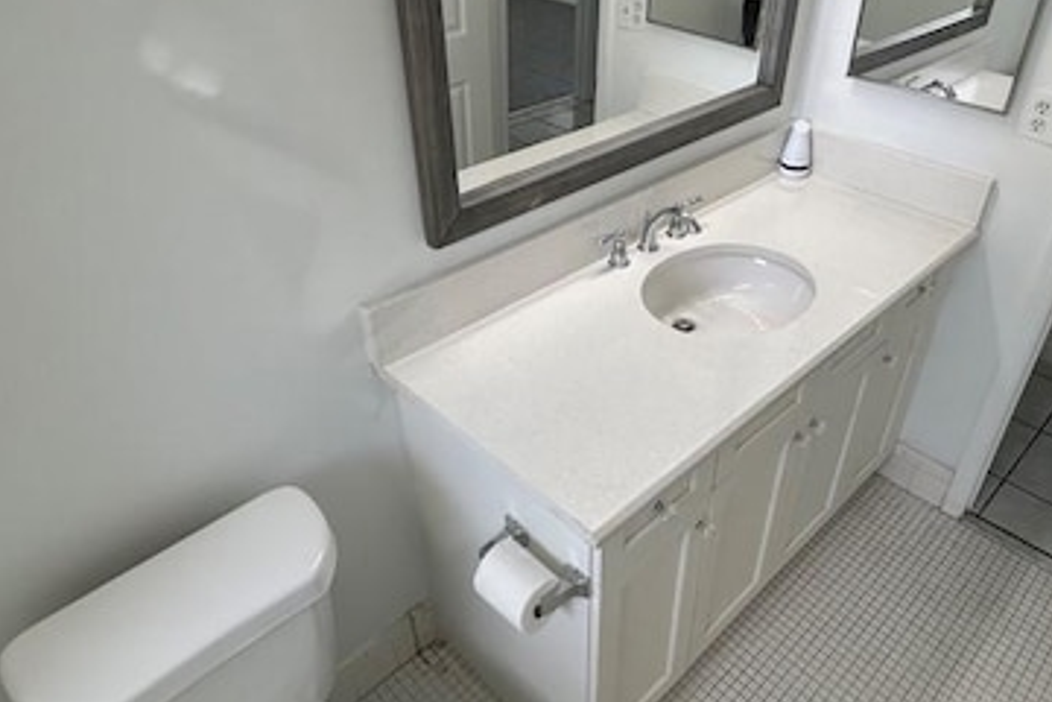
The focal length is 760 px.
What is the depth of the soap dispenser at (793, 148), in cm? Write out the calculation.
Edges: (798, 119), (795, 179)
Real span ≈ 15.3 cm
Apparent span = √((798 - 795)² + (179 - 119)²) = 60 px
Distance = focal length × real span / apparent span = 760 × 15.3 / 60 = 193.8 cm
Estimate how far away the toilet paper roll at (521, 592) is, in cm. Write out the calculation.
Edges: (483, 555), (547, 615)
Real span ≈ 13.6 cm
Apparent span = √((547 - 483)² + (615 - 555)²) = 88 px
Distance = focal length × real span / apparent span = 760 × 13.6 / 88 = 117.5 cm
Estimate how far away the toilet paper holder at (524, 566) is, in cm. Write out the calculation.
Edges: (498, 529), (585, 598)
Real span ≈ 17.4 cm
Apparent span = √((585 - 498)² + (598 - 529)²) = 111 px
Distance = focal length × real span / apparent span = 760 × 17.4 / 111 = 119.1 cm
